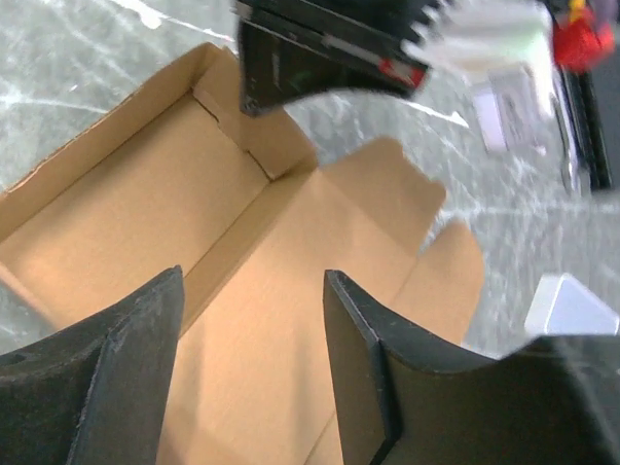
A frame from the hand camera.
| the surface at [117, 282] vs the surface at [538, 299] nearer | The surface at [117, 282]. |
| the surface at [475, 341] depth estimate | 43cm. |
| front-most of the surface at [7, 292], the surface at [138, 381] | The surface at [138, 381]. |
| measured depth of the surface at [245, 107] | 28cm. |
| the surface at [275, 291] depth (from camera) | 25cm. |
